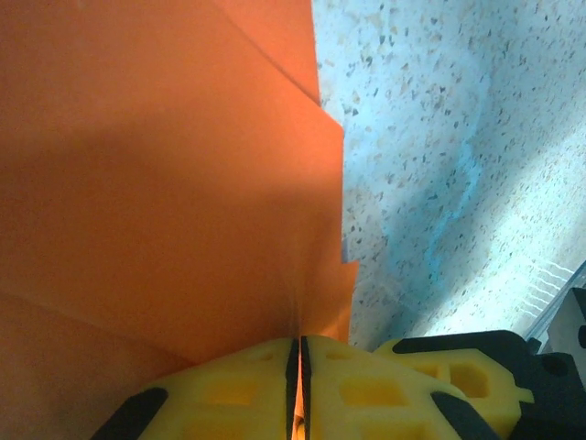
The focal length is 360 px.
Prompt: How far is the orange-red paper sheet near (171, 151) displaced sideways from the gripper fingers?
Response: 2.0 centimeters to the left.

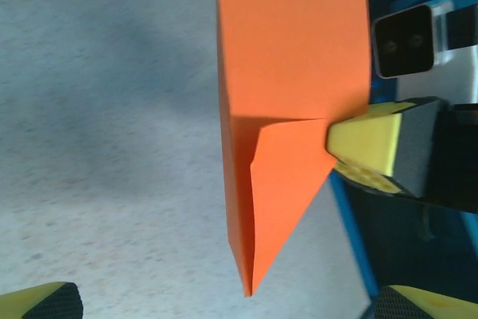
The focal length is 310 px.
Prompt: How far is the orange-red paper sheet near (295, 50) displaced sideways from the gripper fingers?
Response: 3.5 centimeters to the right.

